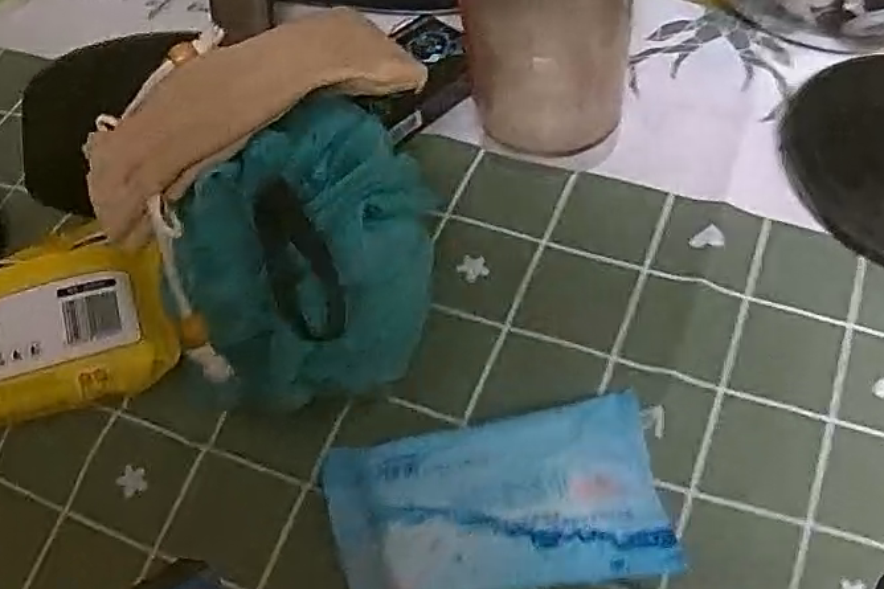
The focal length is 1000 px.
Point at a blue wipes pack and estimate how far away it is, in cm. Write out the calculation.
Location: (532, 502)
Endpoints: (336, 546), (652, 480)
Span in pixels = sqrt((652 - 336)^2 + (546 - 480)^2) = 323 px
Real span ≈ 11.9 cm
Distance from the camera = focal length * real span / span in pixels = 1000 * 11.9 / 323 = 36.8 cm
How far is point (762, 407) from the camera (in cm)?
39.1
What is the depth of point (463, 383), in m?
0.398
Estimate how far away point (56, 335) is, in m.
0.372
